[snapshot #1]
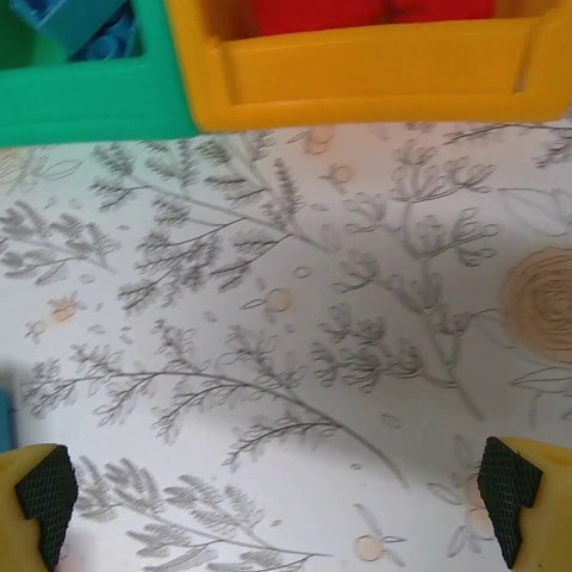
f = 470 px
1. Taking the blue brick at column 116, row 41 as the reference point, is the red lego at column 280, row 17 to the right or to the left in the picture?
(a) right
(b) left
a
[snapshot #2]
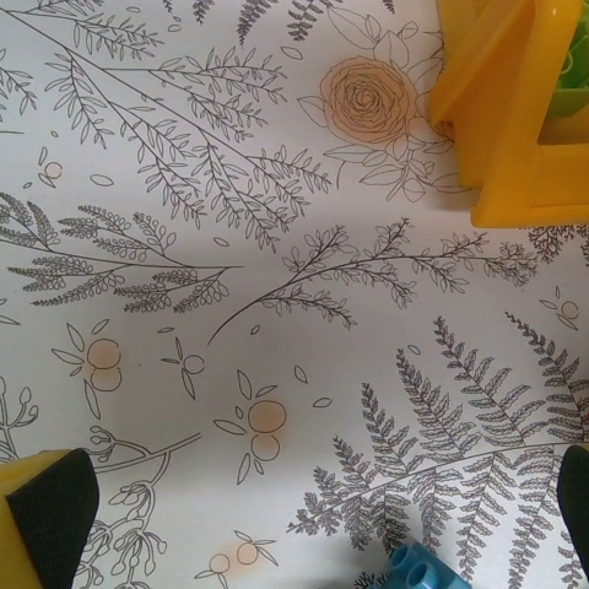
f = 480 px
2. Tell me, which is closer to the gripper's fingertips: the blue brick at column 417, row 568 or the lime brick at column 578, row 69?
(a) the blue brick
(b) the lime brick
a
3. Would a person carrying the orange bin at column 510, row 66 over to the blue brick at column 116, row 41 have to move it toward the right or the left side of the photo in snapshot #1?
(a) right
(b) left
b
